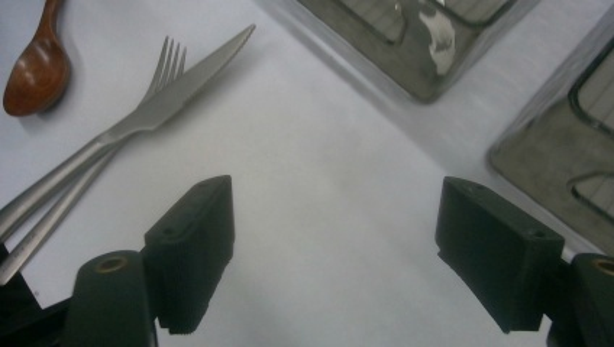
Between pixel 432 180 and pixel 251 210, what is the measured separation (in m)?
0.116

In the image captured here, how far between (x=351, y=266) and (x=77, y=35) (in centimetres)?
26.9

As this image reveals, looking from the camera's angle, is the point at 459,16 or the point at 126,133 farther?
the point at 126,133

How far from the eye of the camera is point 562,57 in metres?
0.211

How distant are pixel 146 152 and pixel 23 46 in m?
0.142

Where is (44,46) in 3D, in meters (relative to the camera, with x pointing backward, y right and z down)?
(-0.228, -0.191, -0.092)

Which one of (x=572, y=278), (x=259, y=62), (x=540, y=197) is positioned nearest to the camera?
(x=572, y=278)

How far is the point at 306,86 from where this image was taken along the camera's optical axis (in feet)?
0.720

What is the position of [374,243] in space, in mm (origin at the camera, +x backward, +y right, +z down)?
(-191, 41, 43)

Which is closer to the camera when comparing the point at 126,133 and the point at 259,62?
the point at 126,133

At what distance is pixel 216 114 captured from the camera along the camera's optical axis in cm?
21.9

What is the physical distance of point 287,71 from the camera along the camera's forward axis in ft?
0.733

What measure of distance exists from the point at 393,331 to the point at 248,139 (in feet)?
0.484

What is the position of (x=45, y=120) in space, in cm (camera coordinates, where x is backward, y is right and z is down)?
(-22.7, -18.9, -3.8)

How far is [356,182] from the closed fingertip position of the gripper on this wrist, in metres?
0.091

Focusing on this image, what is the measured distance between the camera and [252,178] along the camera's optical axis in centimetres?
20.6

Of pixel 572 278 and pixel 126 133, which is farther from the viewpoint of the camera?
pixel 126 133

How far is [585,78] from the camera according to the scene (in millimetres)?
126

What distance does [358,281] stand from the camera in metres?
0.186

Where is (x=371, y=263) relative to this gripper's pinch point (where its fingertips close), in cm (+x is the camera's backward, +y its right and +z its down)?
(-7.5, 3.0, 4.8)

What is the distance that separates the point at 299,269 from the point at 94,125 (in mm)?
177

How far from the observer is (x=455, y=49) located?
0.508 feet

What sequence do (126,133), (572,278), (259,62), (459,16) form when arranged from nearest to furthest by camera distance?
(572,278) < (459,16) < (126,133) < (259,62)

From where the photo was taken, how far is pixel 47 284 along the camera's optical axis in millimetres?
197

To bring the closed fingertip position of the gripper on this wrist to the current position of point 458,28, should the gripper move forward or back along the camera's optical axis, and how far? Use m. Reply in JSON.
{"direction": "forward", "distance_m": 0.029}

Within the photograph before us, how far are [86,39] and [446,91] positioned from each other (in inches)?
10.70

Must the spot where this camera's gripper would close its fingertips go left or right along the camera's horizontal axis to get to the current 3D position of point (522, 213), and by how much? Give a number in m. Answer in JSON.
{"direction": "right", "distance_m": 0.043}
